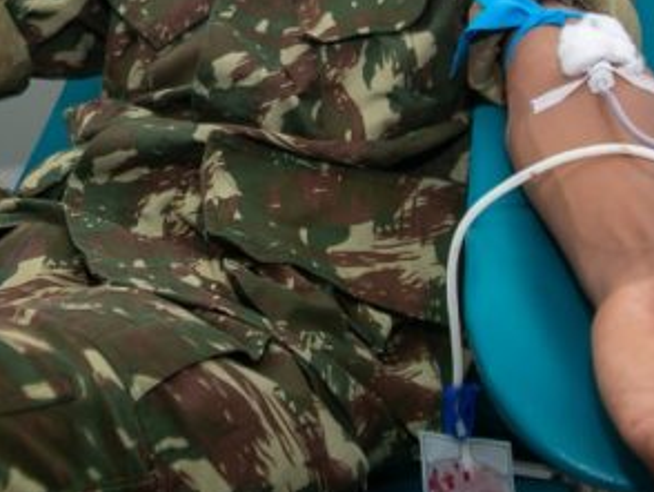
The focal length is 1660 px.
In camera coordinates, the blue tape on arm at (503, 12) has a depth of 1.35 m.
